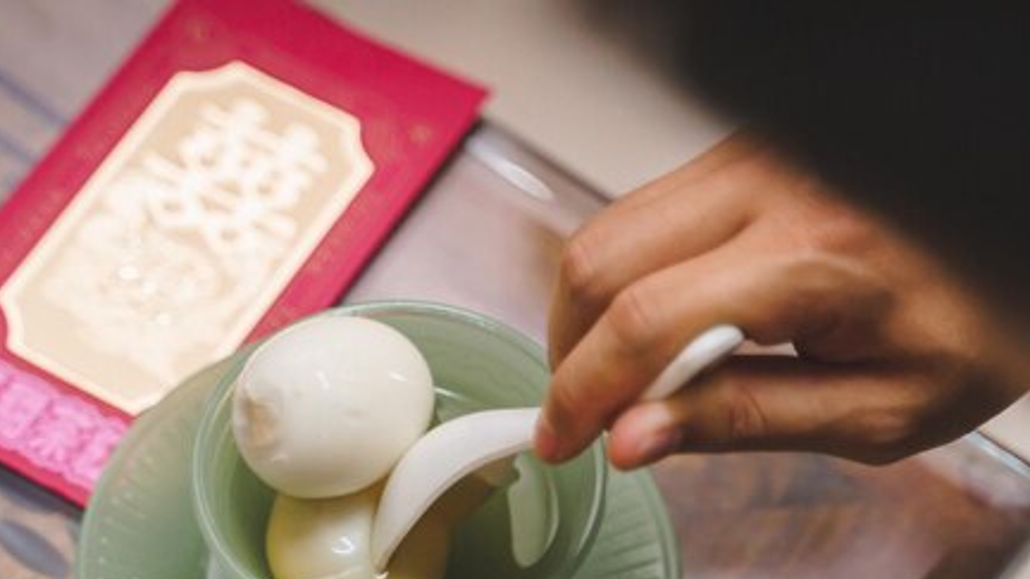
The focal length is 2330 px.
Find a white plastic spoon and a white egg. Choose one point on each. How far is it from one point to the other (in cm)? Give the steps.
White plastic spoon: at (501, 444), depth: about 57.3 cm
White egg: at (330, 406), depth: about 56.8 cm
Offset across the image: about 4.3 cm
Depth offset = 57.3 - 56.8 = 0.5 cm
Straight-line distance = sqrt(offset across the image^2 + depth offset^2) = sqrt(4.3^2 + 0.5^2) = 4.3 cm
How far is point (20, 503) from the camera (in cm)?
66.9
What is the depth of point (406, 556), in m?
0.597
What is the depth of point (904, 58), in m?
0.352
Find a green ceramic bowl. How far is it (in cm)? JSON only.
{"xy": [458, 389], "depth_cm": 62.8}
